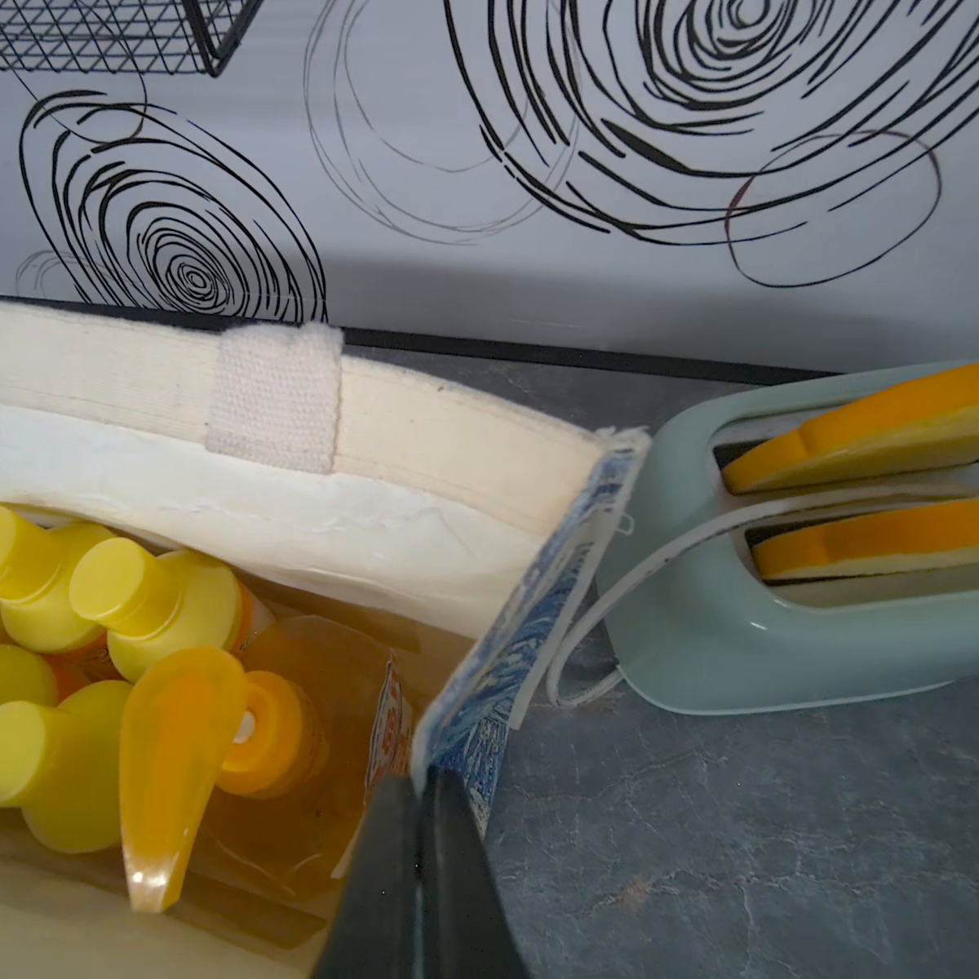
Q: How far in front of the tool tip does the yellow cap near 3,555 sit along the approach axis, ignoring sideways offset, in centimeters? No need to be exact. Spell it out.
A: ten centimetres
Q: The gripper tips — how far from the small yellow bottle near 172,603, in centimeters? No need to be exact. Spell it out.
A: fourteen centimetres
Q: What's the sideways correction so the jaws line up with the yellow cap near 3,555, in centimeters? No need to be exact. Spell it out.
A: fifteen centimetres left
